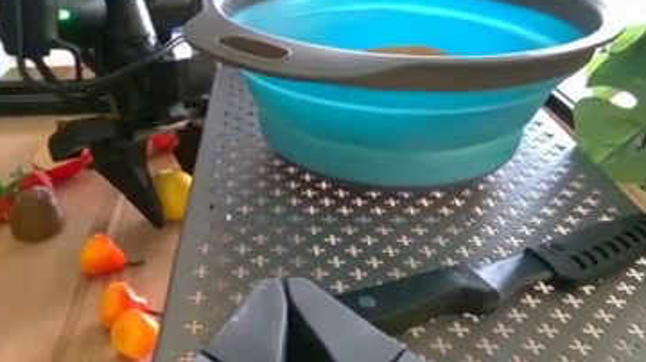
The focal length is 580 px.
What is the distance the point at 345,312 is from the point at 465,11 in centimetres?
32.5

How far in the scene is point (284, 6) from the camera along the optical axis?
363mm

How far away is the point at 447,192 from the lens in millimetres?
298

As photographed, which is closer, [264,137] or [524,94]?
[524,94]

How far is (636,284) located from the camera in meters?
0.246

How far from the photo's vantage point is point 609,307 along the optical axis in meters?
0.232

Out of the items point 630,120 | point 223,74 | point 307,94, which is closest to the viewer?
point 307,94

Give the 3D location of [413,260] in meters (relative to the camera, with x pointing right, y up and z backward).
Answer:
(0.036, -0.033, -0.250)

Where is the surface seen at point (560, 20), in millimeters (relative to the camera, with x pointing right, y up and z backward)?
(123, 84, -330)

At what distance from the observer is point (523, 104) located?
26.4cm

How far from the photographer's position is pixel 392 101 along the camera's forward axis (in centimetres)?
24.1

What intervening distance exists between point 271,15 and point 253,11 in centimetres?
1.5

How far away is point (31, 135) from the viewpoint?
2.078ft

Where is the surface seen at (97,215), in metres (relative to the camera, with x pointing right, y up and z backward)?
(-0.204, -0.031, -0.503)

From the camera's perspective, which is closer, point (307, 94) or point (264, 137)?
point (307, 94)

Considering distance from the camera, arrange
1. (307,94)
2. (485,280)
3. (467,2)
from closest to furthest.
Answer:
1. (485,280)
2. (307,94)
3. (467,2)

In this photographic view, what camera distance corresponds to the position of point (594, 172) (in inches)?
12.74

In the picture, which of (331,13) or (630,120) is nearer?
(630,120)

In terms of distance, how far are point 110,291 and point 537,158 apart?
10.98 inches

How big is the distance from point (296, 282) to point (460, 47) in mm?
306

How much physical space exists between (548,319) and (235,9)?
222mm

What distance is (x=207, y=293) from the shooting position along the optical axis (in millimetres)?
224

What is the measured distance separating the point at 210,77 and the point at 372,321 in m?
0.314
